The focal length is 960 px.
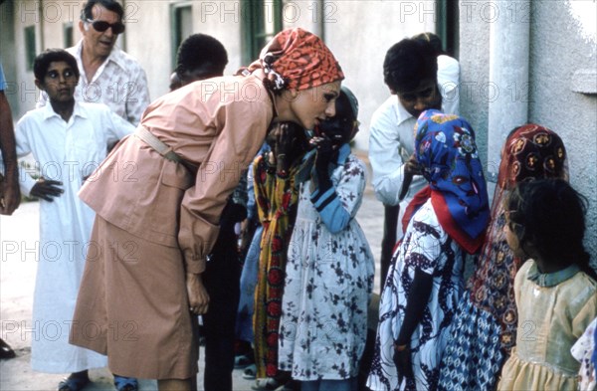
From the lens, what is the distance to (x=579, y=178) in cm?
399

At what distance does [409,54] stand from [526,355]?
1778mm

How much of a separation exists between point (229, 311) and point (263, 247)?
1.33 ft

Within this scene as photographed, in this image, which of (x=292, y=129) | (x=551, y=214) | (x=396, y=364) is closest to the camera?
(x=551, y=214)

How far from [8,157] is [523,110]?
8.91ft

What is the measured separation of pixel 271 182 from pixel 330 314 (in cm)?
76

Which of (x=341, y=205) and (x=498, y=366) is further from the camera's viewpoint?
(x=341, y=205)

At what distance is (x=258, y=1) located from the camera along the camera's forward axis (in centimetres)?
1469

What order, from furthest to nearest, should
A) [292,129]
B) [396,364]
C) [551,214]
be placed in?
[292,129] > [396,364] > [551,214]

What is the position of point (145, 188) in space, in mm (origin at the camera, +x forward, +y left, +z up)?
(3639, 580, 26)

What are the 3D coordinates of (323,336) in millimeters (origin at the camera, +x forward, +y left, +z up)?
(4398, -117, -649)

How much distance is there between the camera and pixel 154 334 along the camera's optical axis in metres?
3.69

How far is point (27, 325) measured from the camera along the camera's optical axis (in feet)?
21.4

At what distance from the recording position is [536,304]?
3174 mm

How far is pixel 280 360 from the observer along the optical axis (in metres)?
4.50

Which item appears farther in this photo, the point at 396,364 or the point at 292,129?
the point at 292,129

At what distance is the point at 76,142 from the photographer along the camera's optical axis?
203 inches

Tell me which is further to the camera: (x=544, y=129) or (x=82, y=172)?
(x=82, y=172)

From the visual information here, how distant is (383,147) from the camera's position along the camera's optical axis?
4820mm

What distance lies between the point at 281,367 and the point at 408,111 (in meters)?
1.40

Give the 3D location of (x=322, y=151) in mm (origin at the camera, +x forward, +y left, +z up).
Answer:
(4277, -109, 196)

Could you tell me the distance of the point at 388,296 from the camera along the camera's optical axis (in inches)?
154

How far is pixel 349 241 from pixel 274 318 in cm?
57
